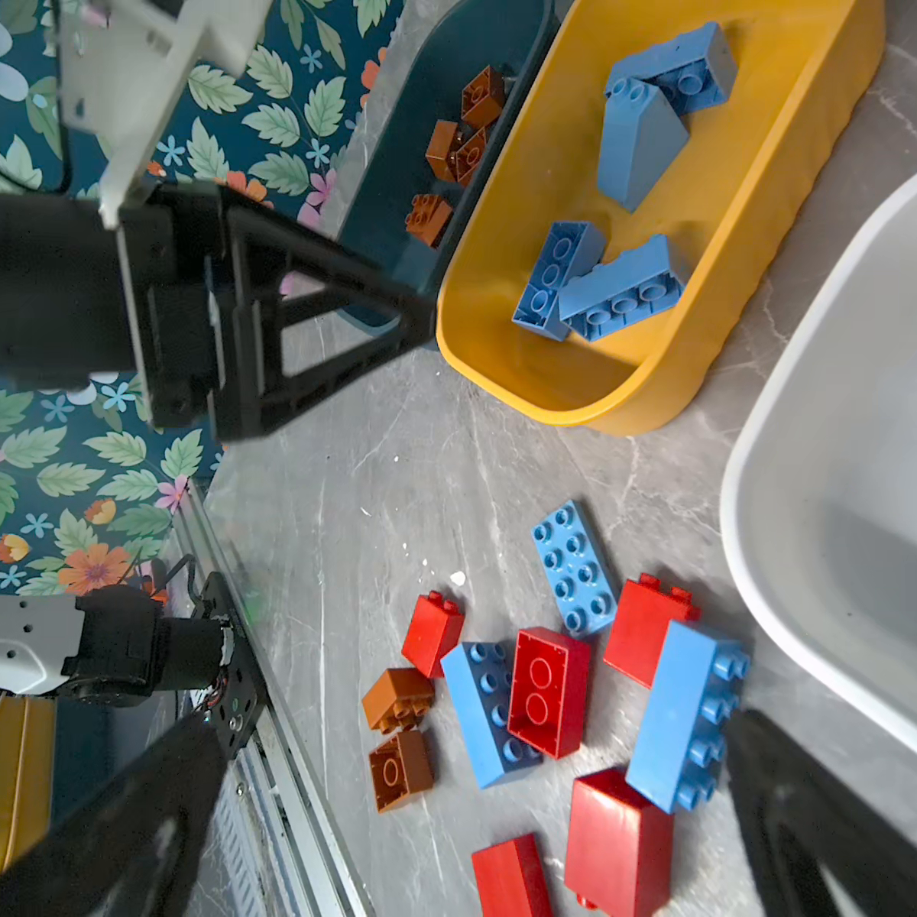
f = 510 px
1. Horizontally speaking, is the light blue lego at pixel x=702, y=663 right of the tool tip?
yes
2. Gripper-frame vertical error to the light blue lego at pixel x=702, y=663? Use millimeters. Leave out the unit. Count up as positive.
-70
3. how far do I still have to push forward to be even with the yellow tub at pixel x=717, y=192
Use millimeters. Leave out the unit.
241
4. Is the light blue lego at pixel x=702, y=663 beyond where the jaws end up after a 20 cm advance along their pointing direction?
no
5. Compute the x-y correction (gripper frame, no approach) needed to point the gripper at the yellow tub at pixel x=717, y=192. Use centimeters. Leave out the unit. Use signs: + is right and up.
[13.6, 7.8]
